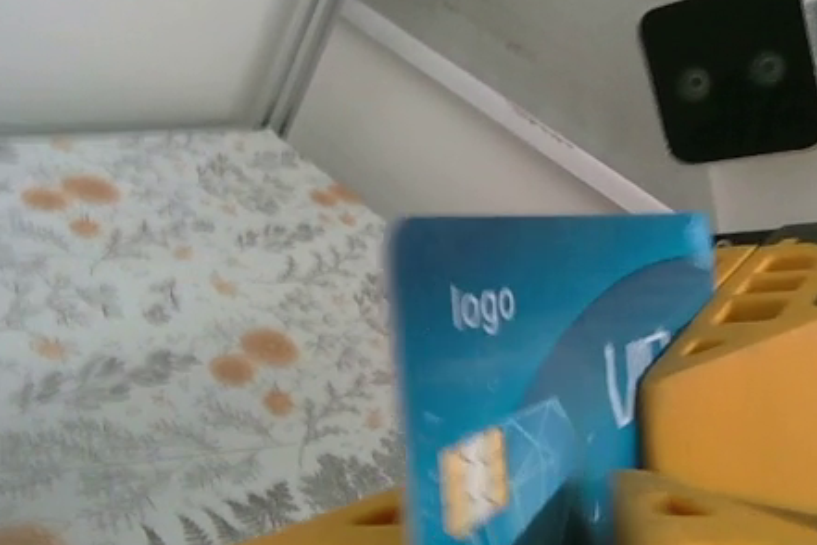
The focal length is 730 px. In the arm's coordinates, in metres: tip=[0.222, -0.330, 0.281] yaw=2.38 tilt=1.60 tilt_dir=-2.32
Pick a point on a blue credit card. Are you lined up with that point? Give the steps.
Blue credit card: at (543, 408)
Where the gripper would land, going straight down: (531, 511)
Error right in the picture ≈ -0.006 m
Error up in the picture ≈ 0.000 m
Picture right, in the arm's axes = (cos(yaw), sin(yaw)) = (cos(2.38), sin(2.38)) = (-0.724, 0.690)
Picture up, in the arm's axes = (-sin(yaw), cos(yaw)) = (-0.690, -0.724)
Move = error right · picture right + error up · picture up = -0.006 · (-0.724, 0.690) + 0.000 · (-0.690, -0.724) = (0.004, -0.004) m
New position = tip + move = (0.222, -0.330) + (0.004, -0.004) = (0.226, -0.334) m
Length of the move = √(0.004² + (-0.004)²) = 0.006 m
Lined up (within 0.02 m)? 0.006 < 0.02, so yes
